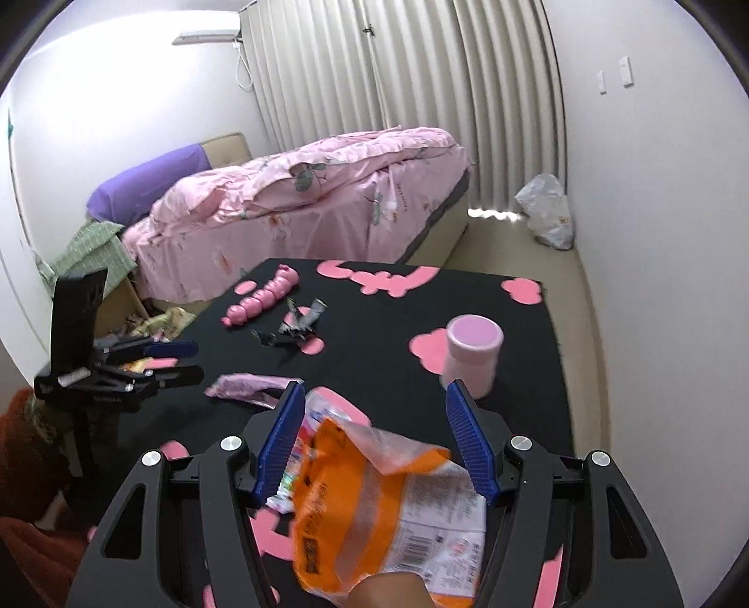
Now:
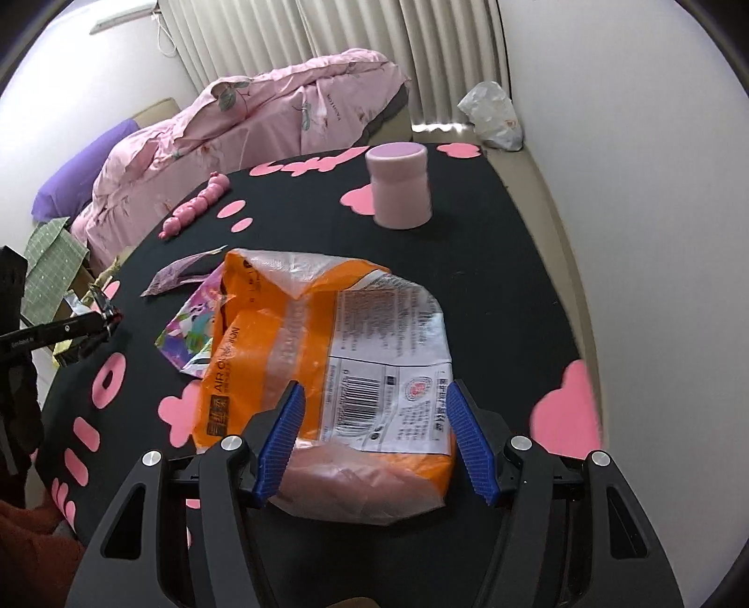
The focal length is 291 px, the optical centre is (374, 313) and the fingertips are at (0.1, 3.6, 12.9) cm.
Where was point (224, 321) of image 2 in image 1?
[310, 471]
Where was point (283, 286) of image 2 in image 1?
[372, 460]
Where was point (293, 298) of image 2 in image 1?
[380, 472]
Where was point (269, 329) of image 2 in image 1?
[351, 488]
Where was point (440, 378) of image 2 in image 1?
[475, 543]
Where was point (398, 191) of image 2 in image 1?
[467, 370]
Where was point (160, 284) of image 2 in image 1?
[229, 392]
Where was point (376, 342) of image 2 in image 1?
[434, 510]
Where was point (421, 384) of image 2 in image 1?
[461, 545]
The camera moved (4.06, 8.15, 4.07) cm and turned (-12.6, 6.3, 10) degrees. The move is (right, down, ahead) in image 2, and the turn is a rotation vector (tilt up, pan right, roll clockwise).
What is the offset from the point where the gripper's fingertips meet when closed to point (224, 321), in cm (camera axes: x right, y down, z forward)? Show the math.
In image 1: (310, 471)
Lens distortion: too large to triangulate
Depth ≈ 16.1 cm
Right of the camera ≈ -9.2 cm
Down from the camera ≈ 0.5 cm
From the fingertips = (right, down, depth) − fingertips = (-9.2, 0.5, 16.1) − (0.1, 3.6, 12.9) = (-9.3, -3.1, 3.2) cm
Between the fingers? no
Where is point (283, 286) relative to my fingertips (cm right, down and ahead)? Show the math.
In image 1: (372, 460)
Lens distortion: too large to triangulate
Depth ≈ 16.3 cm
Right of the camera ≈ -5.3 cm
Down from the camera ≈ -1.6 cm
From the fingertips = (right, down, depth) − fingertips = (-5.3, -1.6, 16.3) − (0.1, 3.6, 12.9) = (-5.4, -5.2, 3.4) cm
Between the fingers? no
